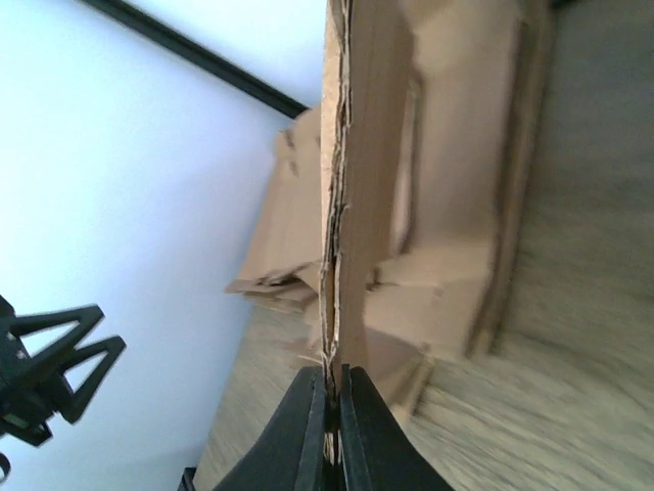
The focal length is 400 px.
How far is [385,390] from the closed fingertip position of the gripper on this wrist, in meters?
0.272

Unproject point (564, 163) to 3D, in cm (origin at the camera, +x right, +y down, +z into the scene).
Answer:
(19.0, -6.5, 31.3)

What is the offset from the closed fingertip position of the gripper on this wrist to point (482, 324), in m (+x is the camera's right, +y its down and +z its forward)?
(0.120, 0.027, 0.212)

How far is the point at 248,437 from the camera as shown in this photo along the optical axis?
0.586 m

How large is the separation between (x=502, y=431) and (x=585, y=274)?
0.410 feet

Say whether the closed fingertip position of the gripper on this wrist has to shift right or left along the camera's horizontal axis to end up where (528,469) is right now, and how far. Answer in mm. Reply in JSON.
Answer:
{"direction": "right", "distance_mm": 133}

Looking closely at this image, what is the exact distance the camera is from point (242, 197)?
78.4cm

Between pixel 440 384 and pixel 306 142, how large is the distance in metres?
0.465

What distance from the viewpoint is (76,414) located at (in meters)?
0.350

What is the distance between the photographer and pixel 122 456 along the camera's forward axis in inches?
27.43

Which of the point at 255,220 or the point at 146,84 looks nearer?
the point at 146,84

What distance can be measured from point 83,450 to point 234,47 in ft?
2.385

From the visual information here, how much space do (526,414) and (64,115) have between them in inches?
28.84

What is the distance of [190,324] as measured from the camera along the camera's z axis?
742mm

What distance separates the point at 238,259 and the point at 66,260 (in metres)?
0.287

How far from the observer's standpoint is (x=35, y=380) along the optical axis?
30.6 cm

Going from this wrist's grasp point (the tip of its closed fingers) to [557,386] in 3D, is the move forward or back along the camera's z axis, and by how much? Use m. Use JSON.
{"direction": "forward", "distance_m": 0.168}

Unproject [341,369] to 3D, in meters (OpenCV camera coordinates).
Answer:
(0.004, 0.028, 0.088)

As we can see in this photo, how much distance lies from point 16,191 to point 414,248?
0.604m

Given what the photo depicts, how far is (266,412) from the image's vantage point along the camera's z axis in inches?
22.33

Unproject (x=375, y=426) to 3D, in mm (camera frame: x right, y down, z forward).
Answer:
(8, 29, 64)

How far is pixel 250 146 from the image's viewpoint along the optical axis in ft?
2.582

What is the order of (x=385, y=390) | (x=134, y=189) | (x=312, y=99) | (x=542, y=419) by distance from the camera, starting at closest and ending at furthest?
(x=542, y=419), (x=385, y=390), (x=134, y=189), (x=312, y=99)

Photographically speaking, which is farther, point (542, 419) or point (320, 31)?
point (320, 31)

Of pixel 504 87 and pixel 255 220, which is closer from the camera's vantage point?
pixel 504 87

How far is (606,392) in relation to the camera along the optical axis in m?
0.239

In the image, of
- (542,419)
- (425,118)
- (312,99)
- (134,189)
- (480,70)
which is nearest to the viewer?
(542,419)
